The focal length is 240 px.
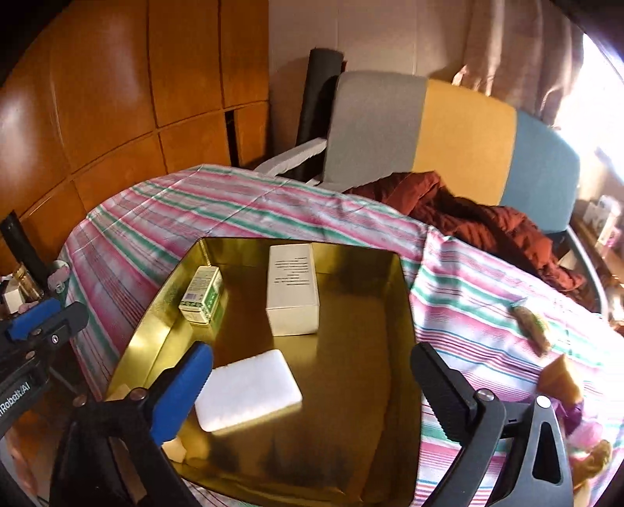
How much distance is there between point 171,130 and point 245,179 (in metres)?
0.539

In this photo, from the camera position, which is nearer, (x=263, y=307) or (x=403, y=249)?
(x=263, y=307)

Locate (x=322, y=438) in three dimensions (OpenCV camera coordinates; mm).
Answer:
(11, 152, 183)

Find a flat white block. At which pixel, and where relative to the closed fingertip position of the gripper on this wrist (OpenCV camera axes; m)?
(248, 390), offset (-0.058, 0.069, 0.063)

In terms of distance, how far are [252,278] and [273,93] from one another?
1.336m

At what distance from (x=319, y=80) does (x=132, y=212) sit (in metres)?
0.962

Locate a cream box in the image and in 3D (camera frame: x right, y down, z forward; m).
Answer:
(293, 293), at (-0.018, 0.020, 0.240)

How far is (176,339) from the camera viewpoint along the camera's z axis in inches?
9.94

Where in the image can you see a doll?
[566,382]

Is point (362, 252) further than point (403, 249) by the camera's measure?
No

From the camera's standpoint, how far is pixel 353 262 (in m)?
0.306

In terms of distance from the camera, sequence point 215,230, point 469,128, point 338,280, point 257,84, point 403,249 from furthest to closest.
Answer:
point 257,84
point 469,128
point 215,230
point 403,249
point 338,280

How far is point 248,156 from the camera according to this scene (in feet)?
3.856

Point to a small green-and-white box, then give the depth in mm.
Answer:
(201, 295), 263 mm

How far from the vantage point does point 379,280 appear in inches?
12.23

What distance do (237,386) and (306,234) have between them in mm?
269

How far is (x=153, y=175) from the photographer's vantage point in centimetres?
75.2

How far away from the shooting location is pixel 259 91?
40.98 inches

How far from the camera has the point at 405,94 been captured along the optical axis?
2.248 feet

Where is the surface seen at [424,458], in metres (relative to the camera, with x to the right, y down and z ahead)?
(0.106, 0.173, 0.155)

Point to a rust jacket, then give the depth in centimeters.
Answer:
(480,226), 44.6 centimeters

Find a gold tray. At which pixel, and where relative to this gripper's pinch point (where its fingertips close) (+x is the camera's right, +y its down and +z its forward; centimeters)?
(406, 312), offset (9.6, 0.4, 10.1)

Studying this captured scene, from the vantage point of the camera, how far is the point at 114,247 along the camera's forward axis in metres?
0.393
